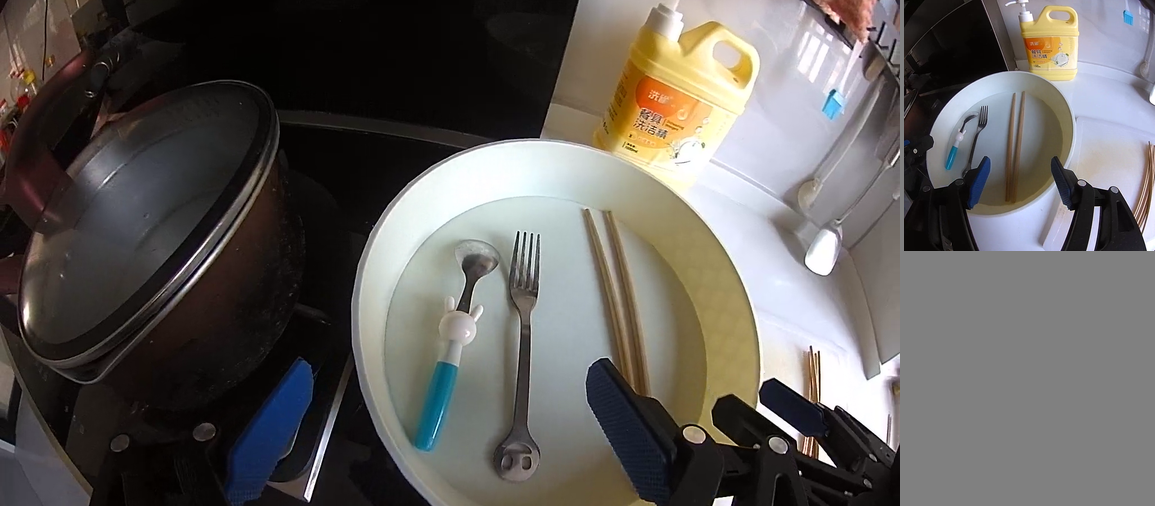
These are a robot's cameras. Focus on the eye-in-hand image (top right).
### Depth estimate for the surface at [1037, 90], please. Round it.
10in

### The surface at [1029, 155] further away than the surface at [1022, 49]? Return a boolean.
false

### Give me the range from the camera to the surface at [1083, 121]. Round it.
9in

